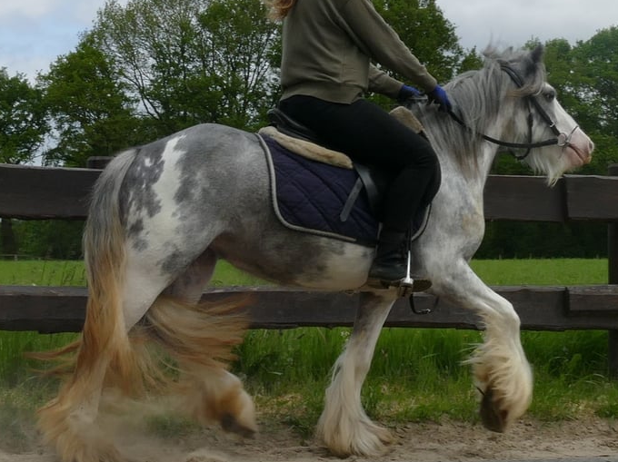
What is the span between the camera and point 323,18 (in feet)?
16.2

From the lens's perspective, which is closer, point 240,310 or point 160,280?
point 160,280

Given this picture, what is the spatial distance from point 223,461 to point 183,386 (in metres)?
0.52

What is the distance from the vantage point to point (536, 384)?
6574mm

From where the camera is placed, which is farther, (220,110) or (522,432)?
(220,110)

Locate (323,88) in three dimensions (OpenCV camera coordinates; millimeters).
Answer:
(81, -820, 4972)

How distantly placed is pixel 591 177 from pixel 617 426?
78.6 inches

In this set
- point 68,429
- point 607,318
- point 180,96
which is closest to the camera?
point 68,429

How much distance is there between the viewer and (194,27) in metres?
47.9

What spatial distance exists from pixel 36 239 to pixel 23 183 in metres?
19.4

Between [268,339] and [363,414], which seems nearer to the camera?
[363,414]

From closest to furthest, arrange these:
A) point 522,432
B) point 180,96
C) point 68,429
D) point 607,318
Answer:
point 68,429, point 522,432, point 607,318, point 180,96

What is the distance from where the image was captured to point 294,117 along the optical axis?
513 centimetres

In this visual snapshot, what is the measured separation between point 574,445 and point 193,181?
9.79 feet

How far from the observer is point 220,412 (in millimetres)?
5214

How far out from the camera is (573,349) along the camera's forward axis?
24.0 feet

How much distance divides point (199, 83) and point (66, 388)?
40.4 meters

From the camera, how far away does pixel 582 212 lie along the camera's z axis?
22.4 feet

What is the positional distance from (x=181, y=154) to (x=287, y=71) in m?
0.86

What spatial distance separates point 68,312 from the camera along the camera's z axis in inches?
239

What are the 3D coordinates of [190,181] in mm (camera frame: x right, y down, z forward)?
(-643, -266, 4690)

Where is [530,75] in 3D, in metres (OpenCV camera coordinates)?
(1.47, -1.03, 5.73)

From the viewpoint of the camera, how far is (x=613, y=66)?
1987 inches
